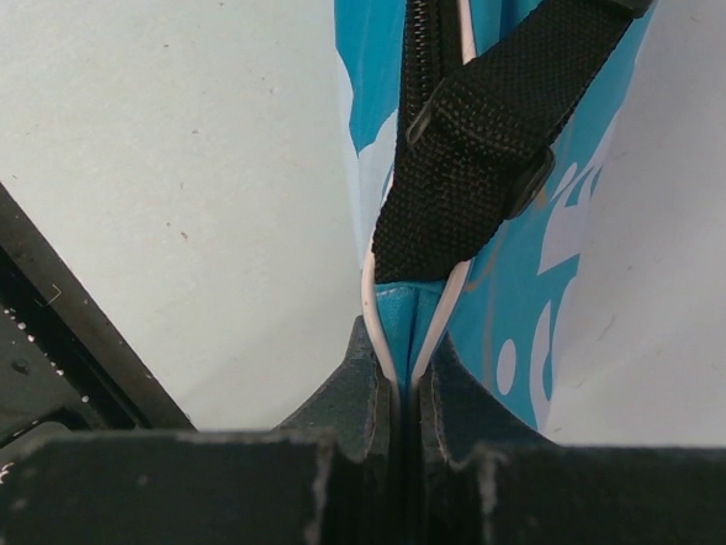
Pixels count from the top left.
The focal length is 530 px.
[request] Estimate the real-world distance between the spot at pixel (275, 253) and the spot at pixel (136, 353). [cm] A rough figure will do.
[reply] Around 9 centimetres.
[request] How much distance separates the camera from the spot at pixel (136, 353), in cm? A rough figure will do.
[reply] The spot at pixel (136, 353) sits about 29 centimetres away.
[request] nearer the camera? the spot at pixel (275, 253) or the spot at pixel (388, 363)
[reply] The closer one is the spot at pixel (388, 363).
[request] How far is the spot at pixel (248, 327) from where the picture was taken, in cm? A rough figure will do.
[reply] Close to 29 centimetres.
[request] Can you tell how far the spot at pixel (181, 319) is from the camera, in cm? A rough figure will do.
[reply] It's about 29 centimetres away.
